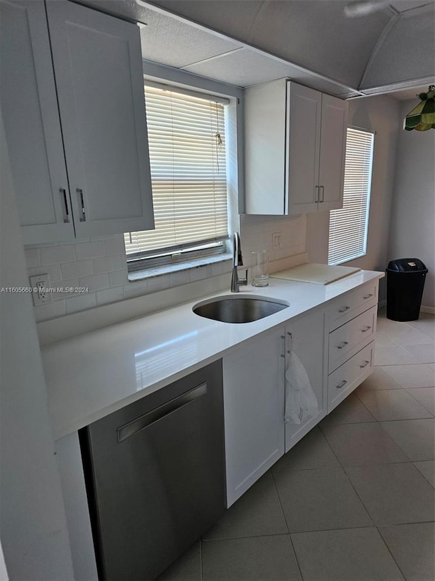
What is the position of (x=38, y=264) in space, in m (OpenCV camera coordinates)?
(-0.79, -0.11, 1.60)

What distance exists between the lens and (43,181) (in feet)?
4.13

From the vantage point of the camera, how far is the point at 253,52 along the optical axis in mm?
1798

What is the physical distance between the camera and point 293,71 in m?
2.11

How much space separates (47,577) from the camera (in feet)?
2.80

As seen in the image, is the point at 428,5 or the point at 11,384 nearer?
the point at 11,384

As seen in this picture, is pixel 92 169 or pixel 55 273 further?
pixel 55 273

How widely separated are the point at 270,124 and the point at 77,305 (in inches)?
65.1

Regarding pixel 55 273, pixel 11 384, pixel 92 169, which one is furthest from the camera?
pixel 55 273

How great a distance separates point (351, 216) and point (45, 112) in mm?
3553

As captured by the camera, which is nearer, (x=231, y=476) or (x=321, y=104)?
(x=231, y=476)

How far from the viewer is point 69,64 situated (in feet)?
4.19

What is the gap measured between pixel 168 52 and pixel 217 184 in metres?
0.89

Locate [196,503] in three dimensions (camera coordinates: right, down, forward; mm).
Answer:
(-88, 905, 1552)

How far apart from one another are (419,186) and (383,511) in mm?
3913

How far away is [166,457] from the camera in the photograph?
1381mm

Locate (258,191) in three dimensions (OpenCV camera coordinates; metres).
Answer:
(0.29, -0.69, 2.53)

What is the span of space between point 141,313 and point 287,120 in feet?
4.94

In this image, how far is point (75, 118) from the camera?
1.32 m

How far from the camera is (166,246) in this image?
7.35ft

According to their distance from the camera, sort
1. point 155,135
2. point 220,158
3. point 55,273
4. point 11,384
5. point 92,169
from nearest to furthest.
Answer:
point 11,384 → point 92,169 → point 55,273 → point 155,135 → point 220,158

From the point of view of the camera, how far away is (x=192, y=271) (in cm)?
228

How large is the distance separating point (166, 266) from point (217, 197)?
0.66m
